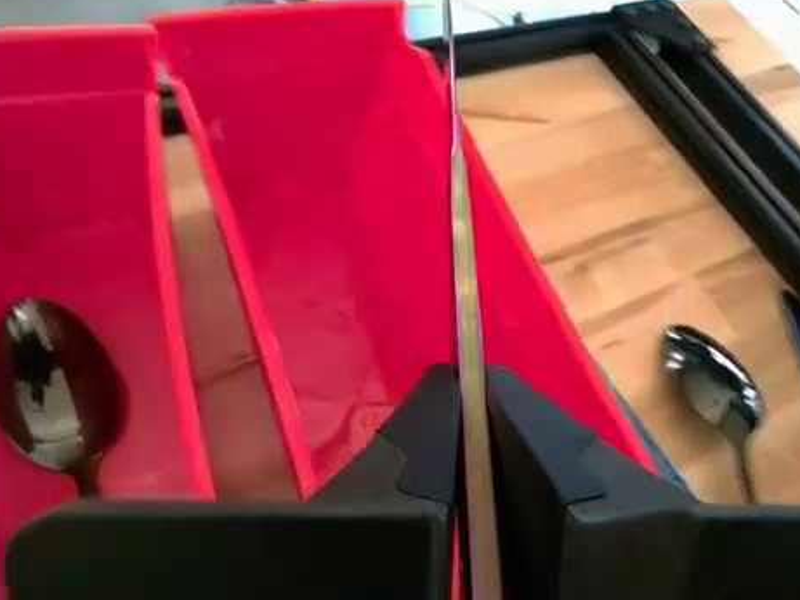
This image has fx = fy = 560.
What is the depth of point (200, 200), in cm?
29.2
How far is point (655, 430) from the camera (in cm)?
28.3
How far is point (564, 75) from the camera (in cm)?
40.7
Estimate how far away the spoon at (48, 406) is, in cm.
20.5
